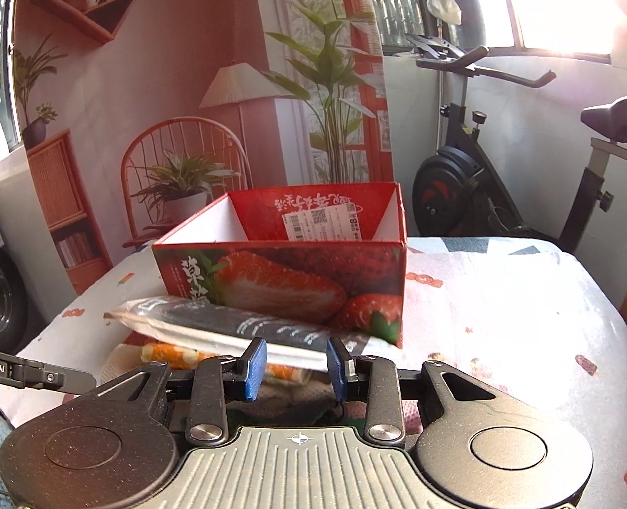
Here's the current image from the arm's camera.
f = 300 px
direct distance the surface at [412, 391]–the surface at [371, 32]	112 cm
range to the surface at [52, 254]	100 cm
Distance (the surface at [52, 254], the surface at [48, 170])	52 cm
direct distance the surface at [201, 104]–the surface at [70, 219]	58 cm
